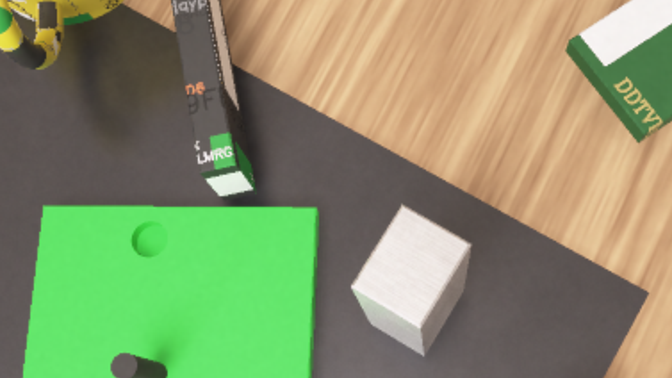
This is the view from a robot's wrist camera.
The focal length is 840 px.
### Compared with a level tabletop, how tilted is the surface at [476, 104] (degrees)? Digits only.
0

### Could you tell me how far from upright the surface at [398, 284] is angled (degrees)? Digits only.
90

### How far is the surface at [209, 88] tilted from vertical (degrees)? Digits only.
89

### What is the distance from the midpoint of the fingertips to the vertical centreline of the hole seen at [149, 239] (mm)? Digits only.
135

